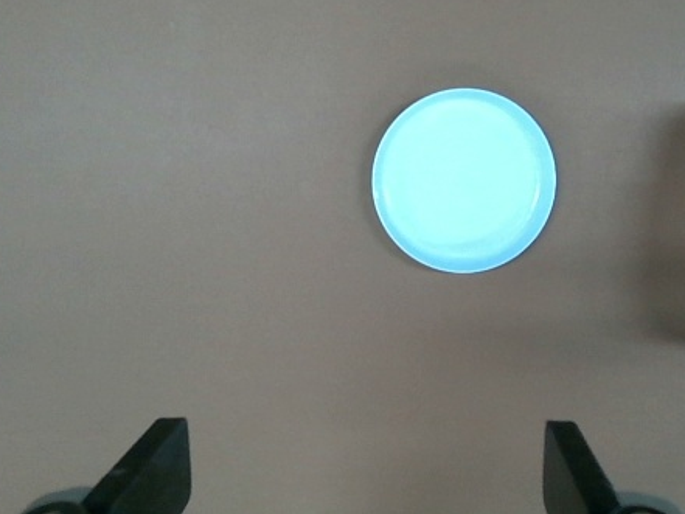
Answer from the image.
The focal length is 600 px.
The physical width of the blue plate comes out to 7.3 inches.
